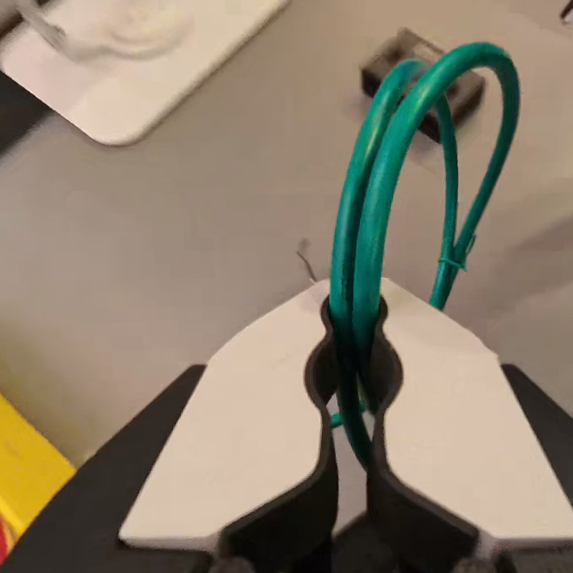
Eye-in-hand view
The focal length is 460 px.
camera range to the small dark switch at x=465, y=98 = 34 centimetres
point x=181, y=403 distance from lens = 9 centimetres
larger camera distance point x=42, y=156 or point x=368, y=560 = Point x=42, y=156
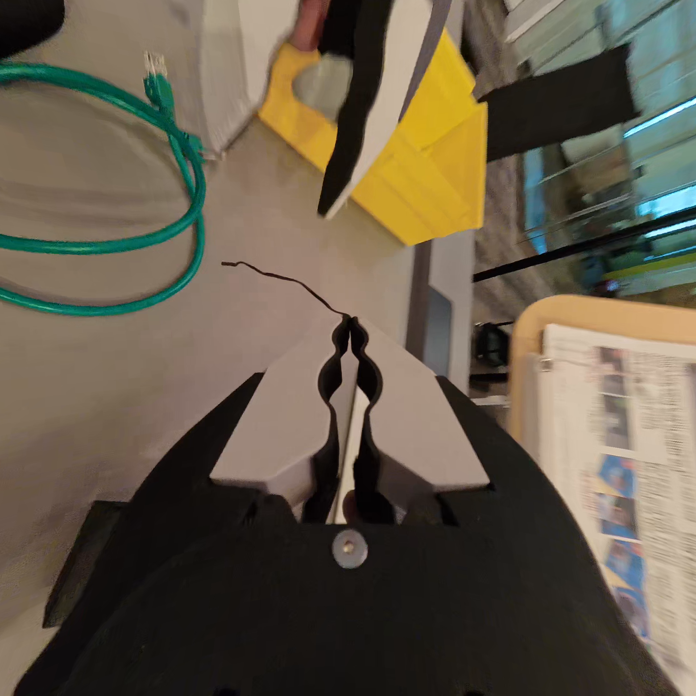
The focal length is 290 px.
camera range to point x=243, y=434 = 7 centimetres
the grey table at x=113, y=414 distance from lens = 19 centimetres
larger camera distance point x=595, y=73 or point x=73, y=226 = Point x=595, y=73
